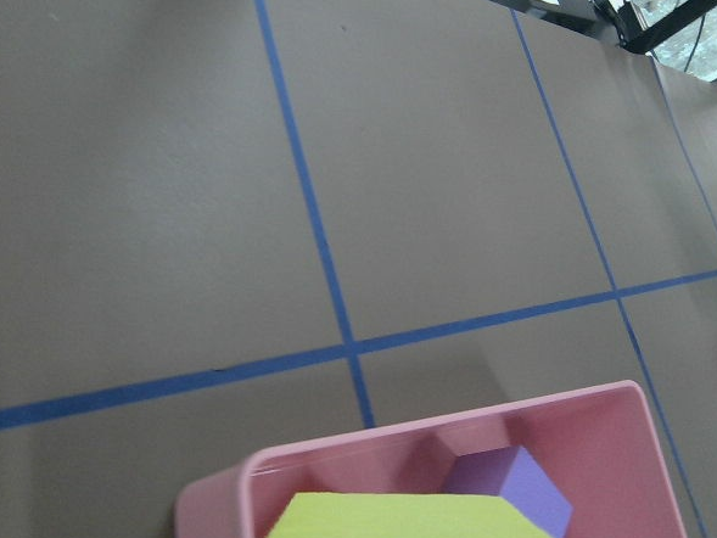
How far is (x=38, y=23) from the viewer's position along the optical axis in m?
0.348

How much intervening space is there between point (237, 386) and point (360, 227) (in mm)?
166

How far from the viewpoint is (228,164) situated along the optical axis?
1.298ft

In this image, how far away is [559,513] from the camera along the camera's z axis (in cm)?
38.1

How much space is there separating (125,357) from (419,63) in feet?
1.350

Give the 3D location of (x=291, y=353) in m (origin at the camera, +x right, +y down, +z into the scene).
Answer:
(-0.044, 0.056, 0.375)

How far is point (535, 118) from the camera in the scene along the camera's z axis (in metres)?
0.677

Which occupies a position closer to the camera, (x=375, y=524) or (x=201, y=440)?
(x=375, y=524)

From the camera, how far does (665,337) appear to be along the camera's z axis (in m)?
0.686

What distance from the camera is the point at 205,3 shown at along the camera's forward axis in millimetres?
432

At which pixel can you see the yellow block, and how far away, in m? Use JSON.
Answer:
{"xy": [410, 524], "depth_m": 0.168}

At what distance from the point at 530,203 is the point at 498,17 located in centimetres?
26.6

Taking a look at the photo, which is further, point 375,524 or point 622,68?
point 622,68

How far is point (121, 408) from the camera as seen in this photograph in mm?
304

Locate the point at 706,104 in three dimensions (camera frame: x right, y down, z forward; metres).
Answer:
(0.689, -0.327, 1.108)

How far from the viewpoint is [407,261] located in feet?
1.537

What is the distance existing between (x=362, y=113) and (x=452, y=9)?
0.245 meters

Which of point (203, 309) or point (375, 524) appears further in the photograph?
point (203, 309)
